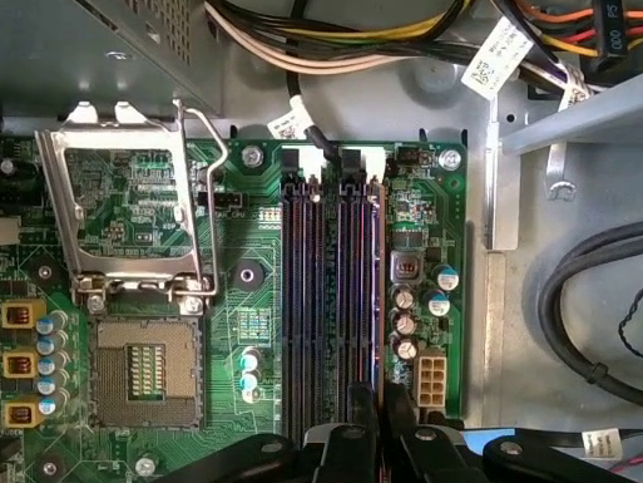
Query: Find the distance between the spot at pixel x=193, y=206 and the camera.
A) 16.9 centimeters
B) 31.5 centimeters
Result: A) 16.9 centimeters
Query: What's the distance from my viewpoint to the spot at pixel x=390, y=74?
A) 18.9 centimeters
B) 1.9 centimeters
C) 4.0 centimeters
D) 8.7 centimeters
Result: A) 18.9 centimeters
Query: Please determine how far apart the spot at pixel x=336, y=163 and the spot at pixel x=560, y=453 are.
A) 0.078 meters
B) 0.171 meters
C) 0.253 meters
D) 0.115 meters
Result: D) 0.115 meters
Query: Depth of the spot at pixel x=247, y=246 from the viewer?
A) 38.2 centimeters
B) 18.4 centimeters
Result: B) 18.4 centimeters
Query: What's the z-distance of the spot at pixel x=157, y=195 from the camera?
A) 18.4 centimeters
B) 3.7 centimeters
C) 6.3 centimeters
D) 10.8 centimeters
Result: A) 18.4 centimeters
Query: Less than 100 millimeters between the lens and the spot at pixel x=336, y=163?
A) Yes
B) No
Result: B) No
